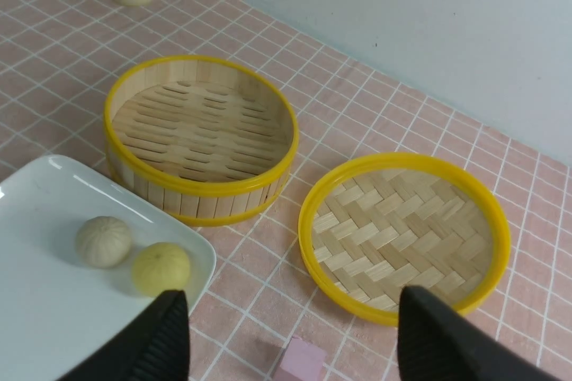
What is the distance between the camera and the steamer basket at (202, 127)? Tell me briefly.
The steamer basket at (202, 127) appears at a camera distance of 60.4 cm.
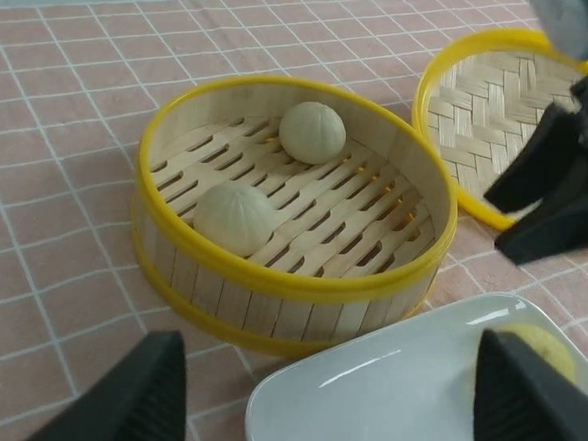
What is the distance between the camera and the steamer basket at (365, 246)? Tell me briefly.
The steamer basket at (365, 246) appears at a camera distance of 48.8 cm.
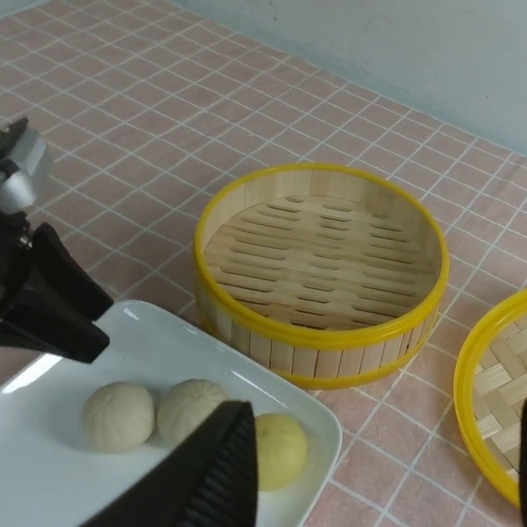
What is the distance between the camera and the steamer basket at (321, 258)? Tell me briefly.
The steamer basket at (321, 258) appears at a camera distance of 62.3 cm.
